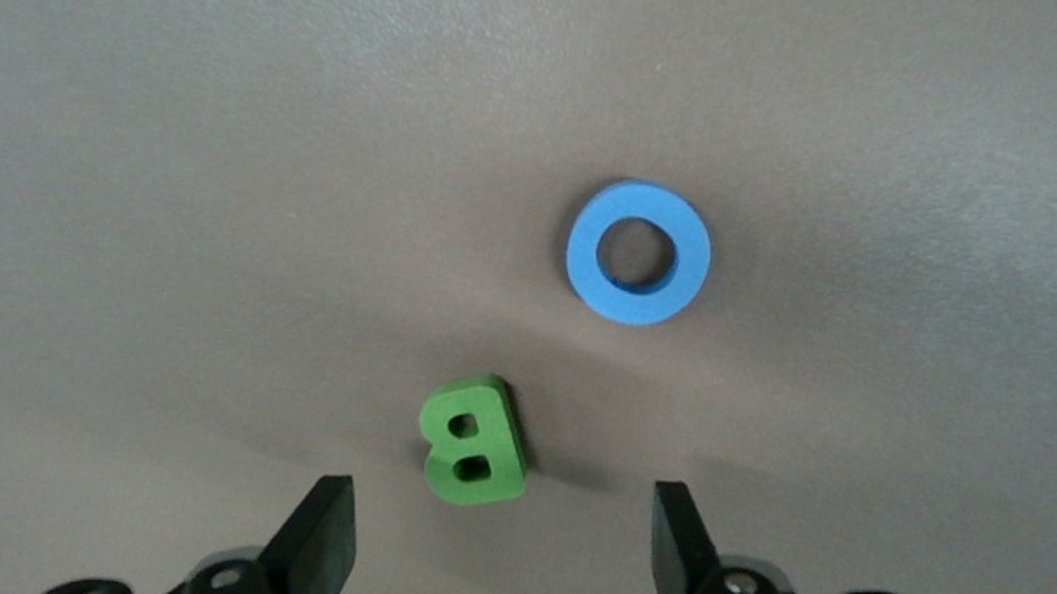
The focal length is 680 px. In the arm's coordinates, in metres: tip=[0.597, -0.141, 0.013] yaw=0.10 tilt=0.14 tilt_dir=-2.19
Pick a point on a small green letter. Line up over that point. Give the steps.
Small green letter: at (475, 463)
Where the gripper would land: (509, 503)
Offset right in the image ≈ -0.010 m
Offset up in the image ≈ 0.008 m
Image right, in the arm's axes = (cos(yaw), sin(yaw)) = (cos(0.10), sin(0.10)) = (0.995, 0.100)
Image up, in the arm's axes = (-sin(yaw), cos(yaw)) = (-0.100, 0.995)
Move = offset right × image right + offset up × image up = -0.010 × (0.995, 0.100) + 0.008 × (-0.100, 0.995) = (-0.011, 0.007) m
New position = tip + move = (0.597, -0.141) + (-0.011, 0.007) = (0.586, -0.134) m
Length of the move = √((-0.011)² + 0.007²) = 0.013 m
Lined up already (within 0.02 m)? 0.013 < 0.02, so yes
